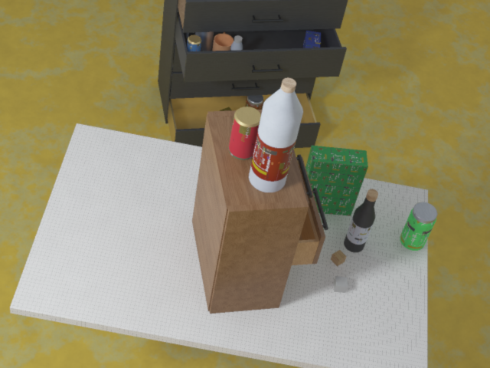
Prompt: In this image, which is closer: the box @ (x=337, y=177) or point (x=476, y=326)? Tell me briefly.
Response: The box @ (x=337, y=177).

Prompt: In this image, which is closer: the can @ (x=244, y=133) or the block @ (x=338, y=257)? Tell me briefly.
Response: The can.

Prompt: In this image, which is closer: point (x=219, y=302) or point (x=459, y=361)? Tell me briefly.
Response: Point (x=219, y=302).

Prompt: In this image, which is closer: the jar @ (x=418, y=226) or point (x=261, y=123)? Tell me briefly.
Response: Point (x=261, y=123).

